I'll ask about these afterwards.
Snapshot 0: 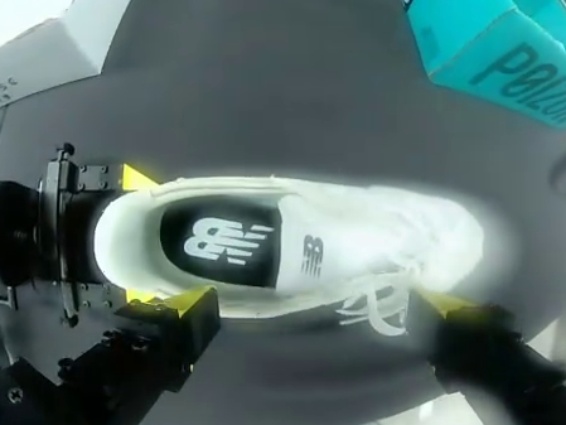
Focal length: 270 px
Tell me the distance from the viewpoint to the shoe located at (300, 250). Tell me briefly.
About 17.8 cm.

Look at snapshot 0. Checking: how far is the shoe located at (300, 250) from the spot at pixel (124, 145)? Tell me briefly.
Roughly 19.1 cm in a straight line.

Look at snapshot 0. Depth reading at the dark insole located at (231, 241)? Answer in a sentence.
I'd estimate 18.3 cm.

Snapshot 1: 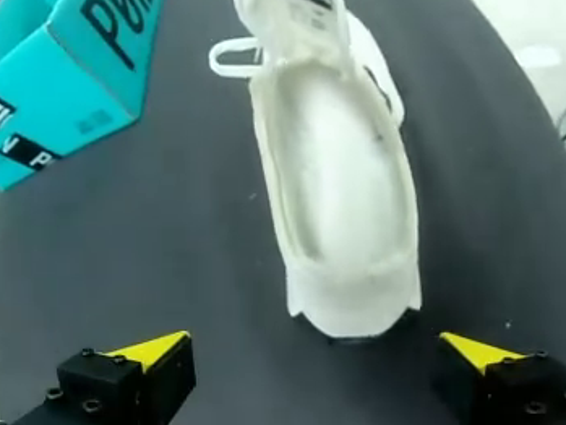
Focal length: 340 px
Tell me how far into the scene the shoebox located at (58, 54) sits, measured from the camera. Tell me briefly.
About 22.4 cm.

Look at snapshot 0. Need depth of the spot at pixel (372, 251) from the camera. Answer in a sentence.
I'd estimate 18.3 cm.

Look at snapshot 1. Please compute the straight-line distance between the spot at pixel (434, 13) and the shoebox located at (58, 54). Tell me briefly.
37.1 cm

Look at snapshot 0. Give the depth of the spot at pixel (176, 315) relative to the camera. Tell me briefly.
7.5 cm from the camera.

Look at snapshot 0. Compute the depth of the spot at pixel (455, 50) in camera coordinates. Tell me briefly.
Looks like 19.7 cm.

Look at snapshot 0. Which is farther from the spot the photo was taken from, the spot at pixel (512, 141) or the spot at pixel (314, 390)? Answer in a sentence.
The spot at pixel (512, 141) lies farther out.

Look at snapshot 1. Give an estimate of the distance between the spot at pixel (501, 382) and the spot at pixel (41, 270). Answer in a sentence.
I'd say 41.6 cm.

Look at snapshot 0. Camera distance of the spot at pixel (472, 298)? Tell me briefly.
Roughly 24.3 cm from the viewpoint.

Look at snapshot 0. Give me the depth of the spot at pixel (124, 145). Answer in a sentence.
It's 21.7 cm away.

